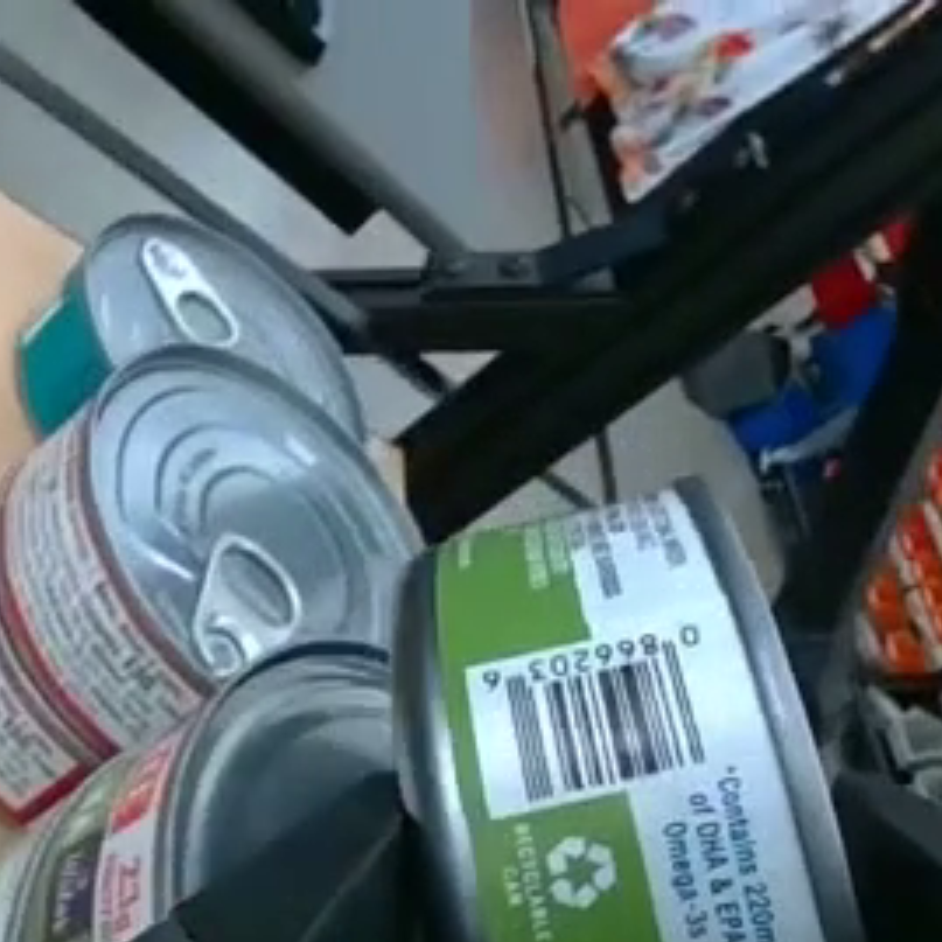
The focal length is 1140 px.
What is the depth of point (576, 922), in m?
0.088
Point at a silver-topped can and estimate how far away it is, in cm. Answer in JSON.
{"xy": [166, 285], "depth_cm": 27.2}
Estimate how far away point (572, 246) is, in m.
0.359
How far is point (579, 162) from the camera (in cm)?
361.2
